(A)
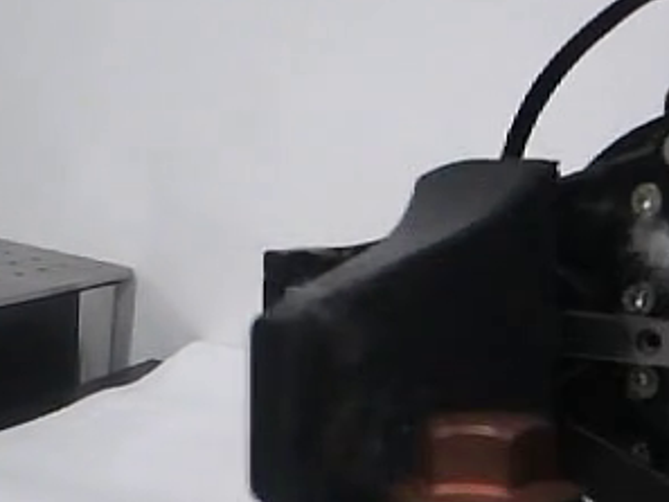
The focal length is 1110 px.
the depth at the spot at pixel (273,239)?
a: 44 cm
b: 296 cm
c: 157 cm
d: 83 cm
d: 83 cm
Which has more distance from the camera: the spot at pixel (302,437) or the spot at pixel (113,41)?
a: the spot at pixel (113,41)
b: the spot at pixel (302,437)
a: the spot at pixel (113,41)
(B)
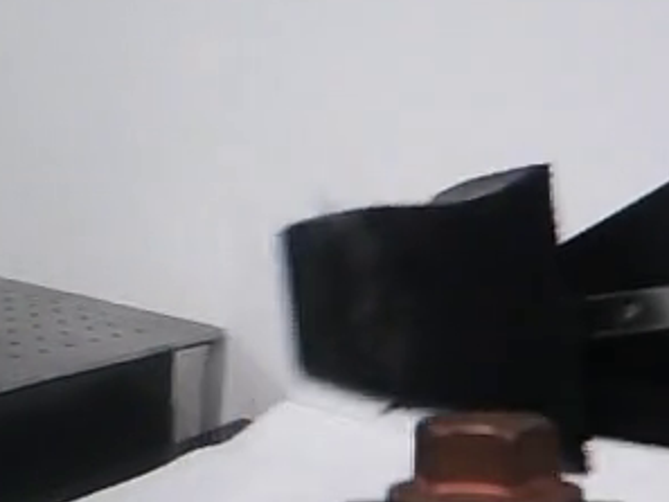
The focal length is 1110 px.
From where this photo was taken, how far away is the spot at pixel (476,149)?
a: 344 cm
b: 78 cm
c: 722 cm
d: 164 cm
b: 78 cm
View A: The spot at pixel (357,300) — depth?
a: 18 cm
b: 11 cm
b: 11 cm
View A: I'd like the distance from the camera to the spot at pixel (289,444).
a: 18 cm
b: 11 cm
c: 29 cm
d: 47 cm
b: 11 cm
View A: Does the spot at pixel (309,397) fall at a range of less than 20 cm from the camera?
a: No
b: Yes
b: Yes
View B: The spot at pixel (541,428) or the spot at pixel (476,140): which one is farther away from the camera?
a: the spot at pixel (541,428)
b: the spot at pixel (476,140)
b: the spot at pixel (476,140)
